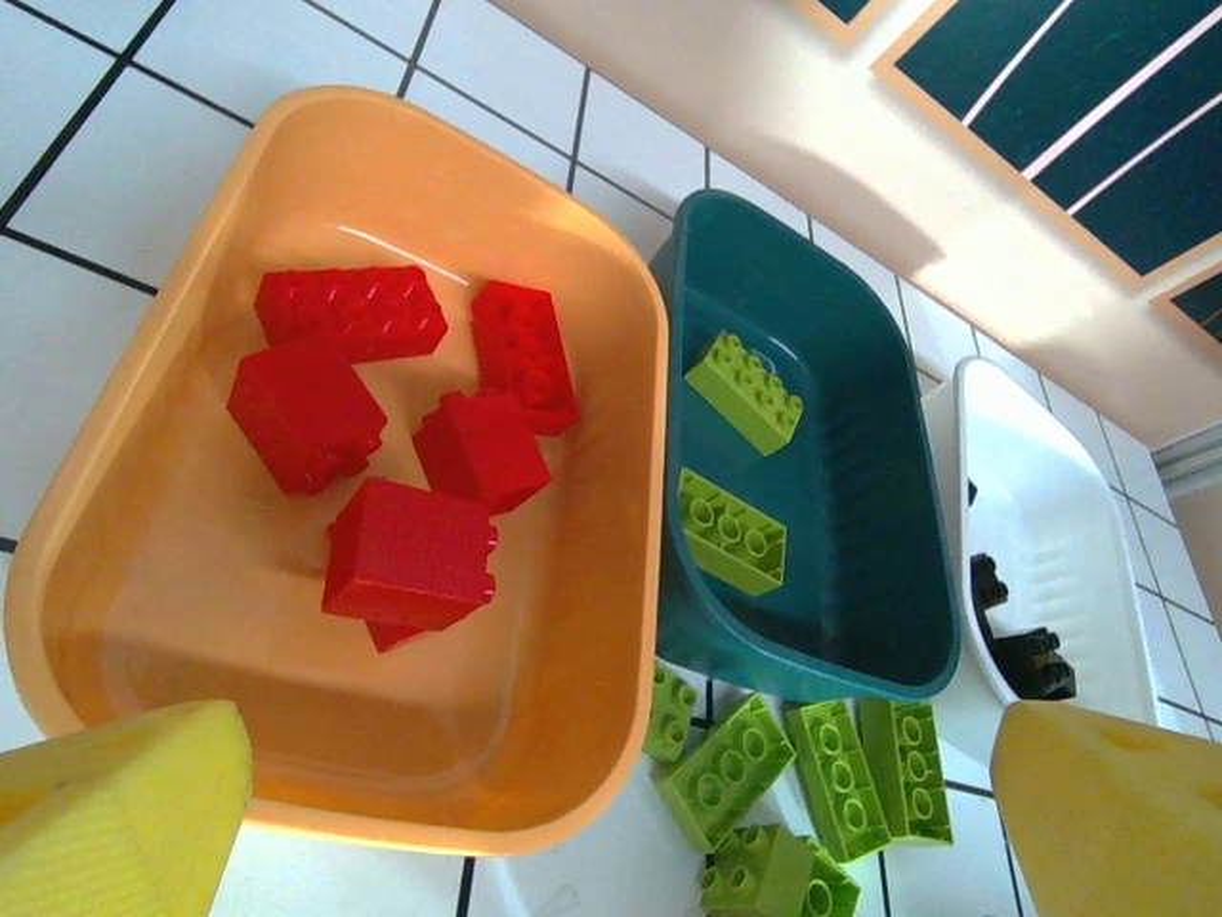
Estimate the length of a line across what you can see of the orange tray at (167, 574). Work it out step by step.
True size ≈ 16.4 cm
Edge pixels: (123, 360), (651, 648)
Size in the image = √((651 - 123)² + (648 - 360)²) = 601 px
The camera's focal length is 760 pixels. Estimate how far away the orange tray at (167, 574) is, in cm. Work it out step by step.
Depth = focal length · true size / size in the image = 760 · 16.4 / 601 = 20.7 cm
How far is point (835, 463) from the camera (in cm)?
42.8
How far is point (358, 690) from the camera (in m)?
0.242
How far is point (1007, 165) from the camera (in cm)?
54.2
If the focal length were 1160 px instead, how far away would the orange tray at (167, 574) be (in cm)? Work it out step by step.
Depth = focal length · true size / size in the image = 1160 · 16.4 / 601 = 31.7 cm
